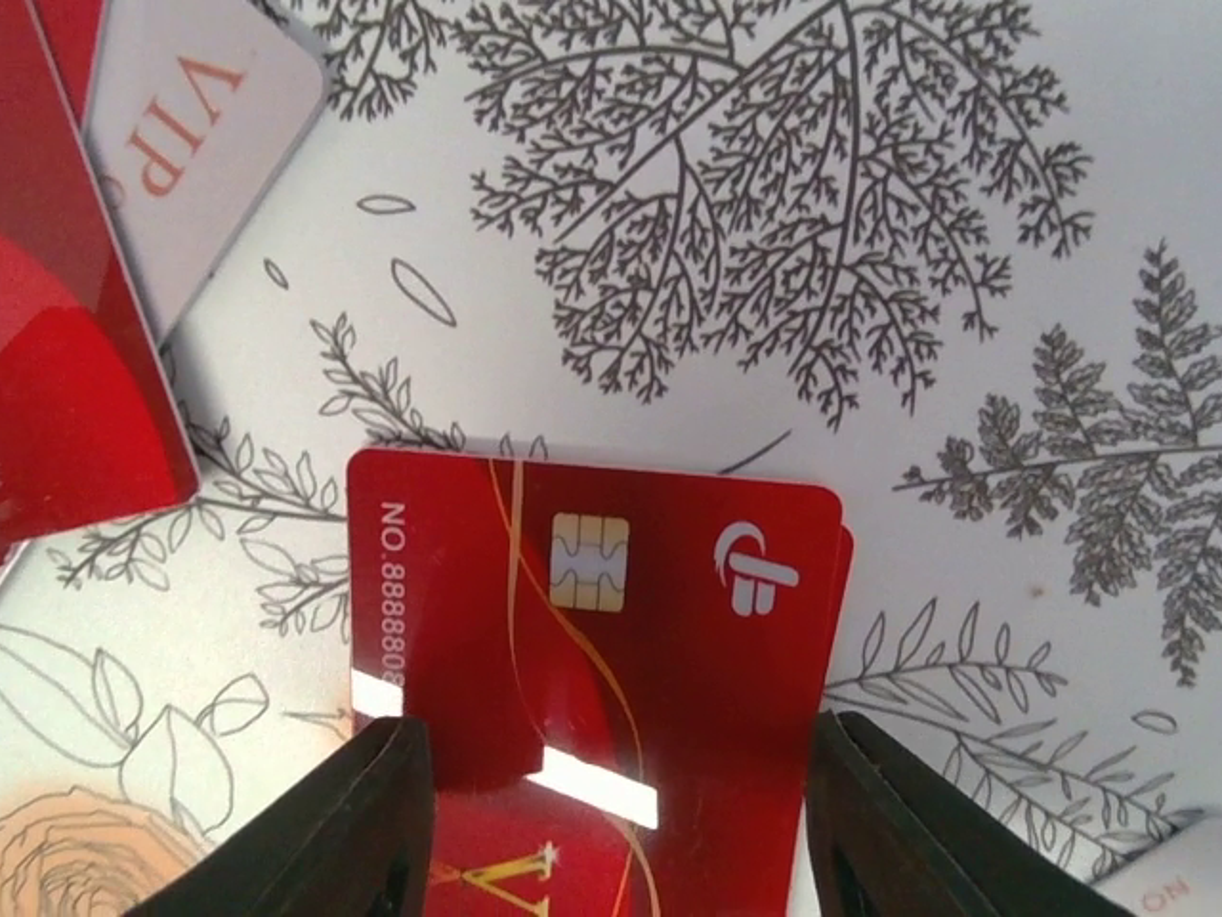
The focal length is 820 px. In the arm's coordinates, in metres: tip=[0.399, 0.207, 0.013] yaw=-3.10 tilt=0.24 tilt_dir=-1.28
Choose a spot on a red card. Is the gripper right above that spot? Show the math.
Red card: at (600, 639)
Where the gripper would land: (630, 749)
Gap right in the picture ≈ -0.003 m
Gap up in the picture ≈ 0.014 m
Picture right, in the arm's axes = (cos(yaw), sin(yaw)) = (cos(-3.10), sin(-3.10)) = (-0.999, -0.042)
Picture up, in the arm's axes = (-sin(yaw), cos(yaw)) = (0.042, -0.999)
Move = gap right * picture right + gap up * picture up = -0.003 * (-0.999, -0.042) + 0.014 * (0.042, -0.999) = (0.004, -0.014) m
Goal = tip + move = (0.399, 0.207) + (0.004, -0.014) = (0.403, 0.193) m
Distance to move = sqrt(0.004^2 + (-0.014)^2) = 0.015 m
Lined up (within 0.02 m)? 0.015 < 0.02, so yes
